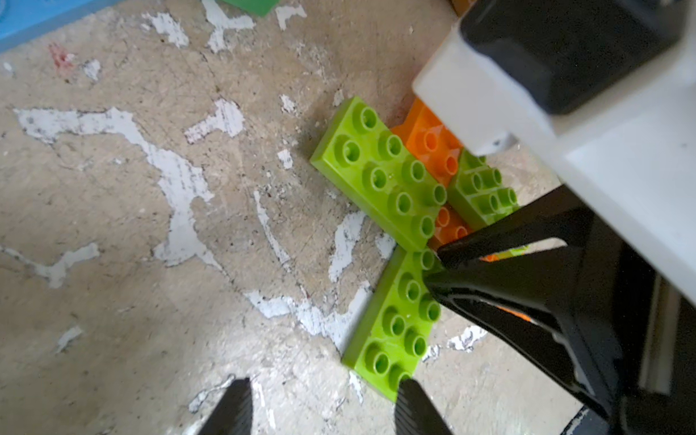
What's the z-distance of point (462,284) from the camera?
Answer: 0.157m.
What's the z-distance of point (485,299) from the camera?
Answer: 0.148m.
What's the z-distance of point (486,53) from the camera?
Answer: 0.082m.
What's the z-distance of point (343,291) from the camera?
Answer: 0.169m.
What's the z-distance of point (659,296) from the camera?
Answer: 0.103m.
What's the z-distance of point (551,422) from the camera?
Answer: 0.267m.
